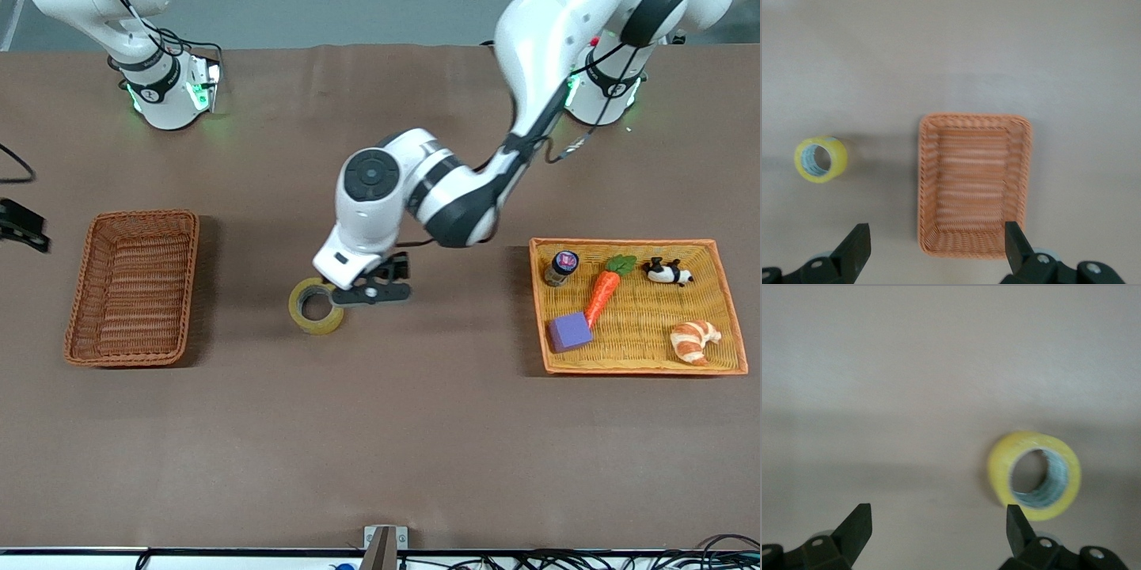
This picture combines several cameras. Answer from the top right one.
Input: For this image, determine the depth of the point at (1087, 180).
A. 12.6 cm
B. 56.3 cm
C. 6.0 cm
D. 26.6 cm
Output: B.
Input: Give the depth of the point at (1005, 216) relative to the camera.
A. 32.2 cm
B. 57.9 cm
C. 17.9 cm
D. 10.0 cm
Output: B.
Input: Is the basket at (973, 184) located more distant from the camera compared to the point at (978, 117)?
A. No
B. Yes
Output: B.
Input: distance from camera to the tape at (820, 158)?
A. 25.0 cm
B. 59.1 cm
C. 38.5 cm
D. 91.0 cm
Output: B.
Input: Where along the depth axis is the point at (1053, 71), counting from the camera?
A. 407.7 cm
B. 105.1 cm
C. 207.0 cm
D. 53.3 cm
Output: D.
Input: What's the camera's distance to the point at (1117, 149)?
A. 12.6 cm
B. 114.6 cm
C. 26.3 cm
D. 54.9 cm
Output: D.
